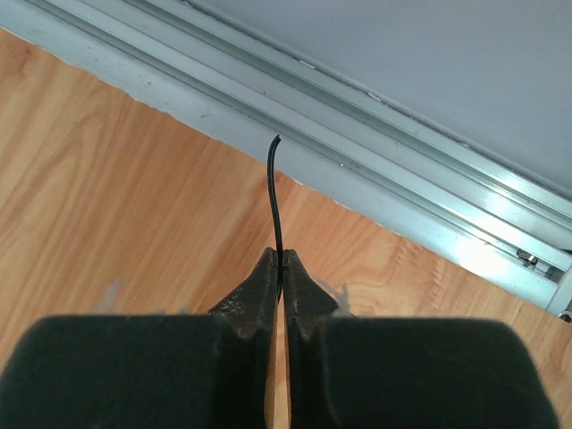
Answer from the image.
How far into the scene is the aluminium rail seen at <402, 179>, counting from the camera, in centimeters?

20.9cm

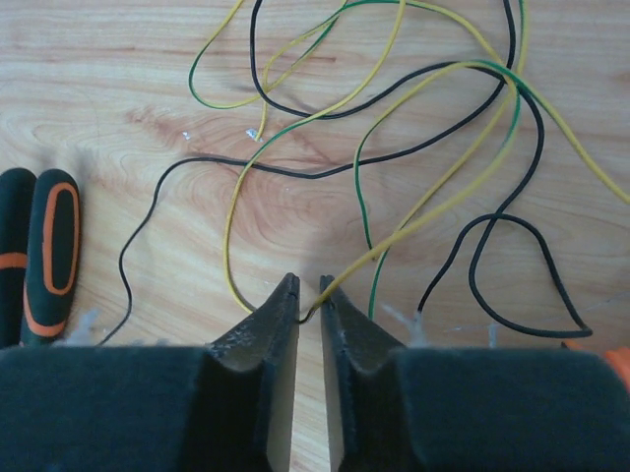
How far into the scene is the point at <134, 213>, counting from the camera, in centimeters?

20.1cm

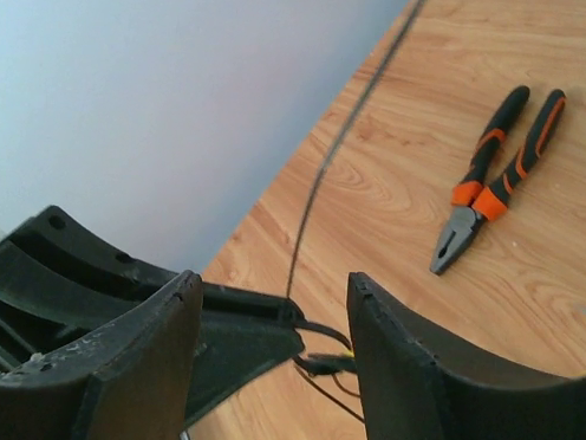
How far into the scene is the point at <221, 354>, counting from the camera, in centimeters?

18.0cm

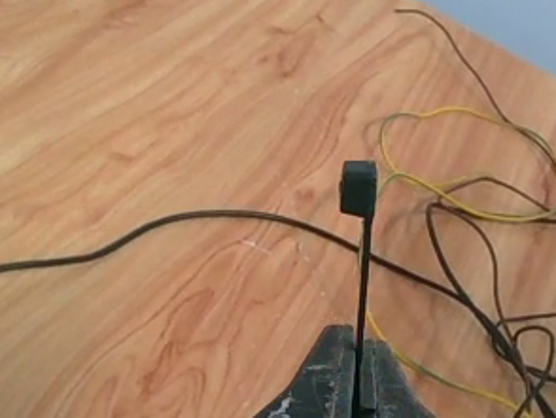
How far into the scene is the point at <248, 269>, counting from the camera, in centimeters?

30.4cm

